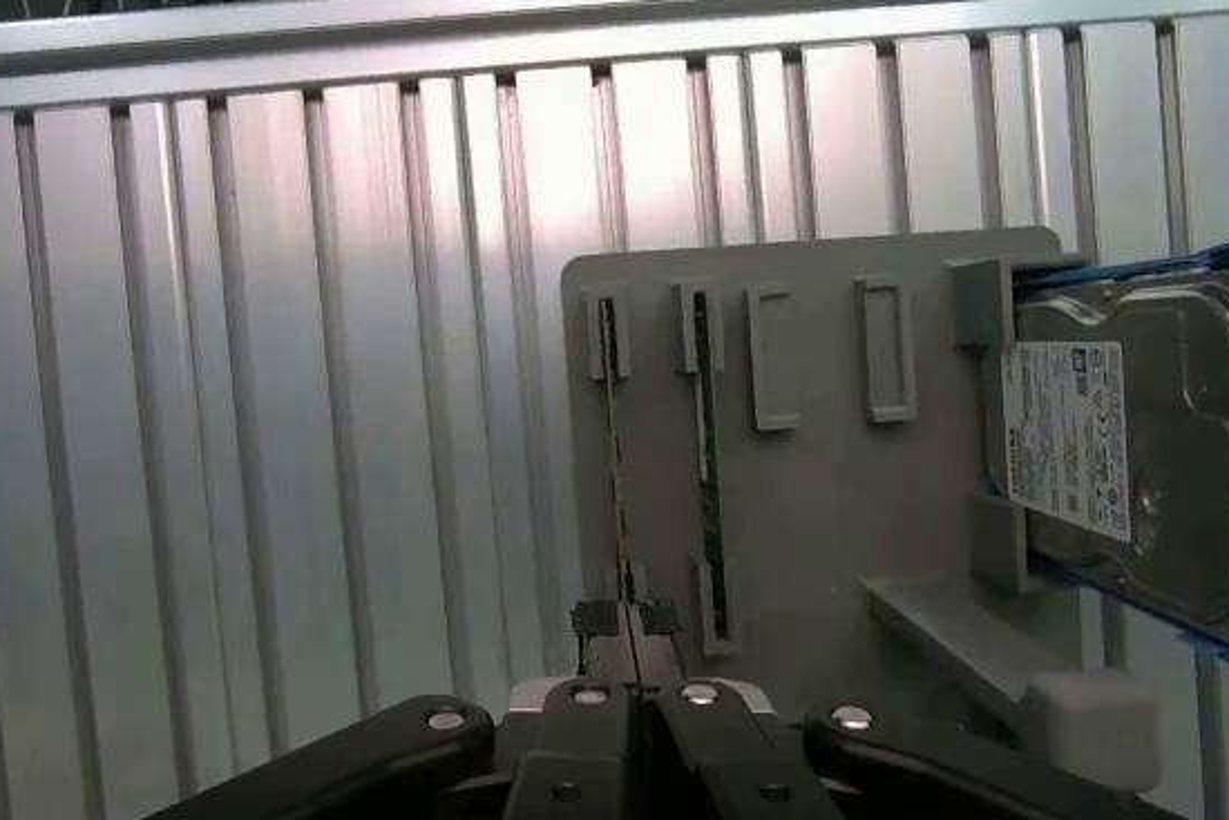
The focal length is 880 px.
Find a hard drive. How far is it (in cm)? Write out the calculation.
Location: (1134, 394)
Endpoints: (1134, 277), (1146, 606)
Span in pixels = √((1146 − 1134)² + (606 − 277)²) = 329 px
Real span ≈ 9.9 cm
Depth = focal length × real span ÷ span in pixels = 880 × 9.9 ÷ 329 = 26.5 cm
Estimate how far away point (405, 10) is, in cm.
36.0
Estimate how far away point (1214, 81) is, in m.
0.367
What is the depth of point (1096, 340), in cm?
27.6
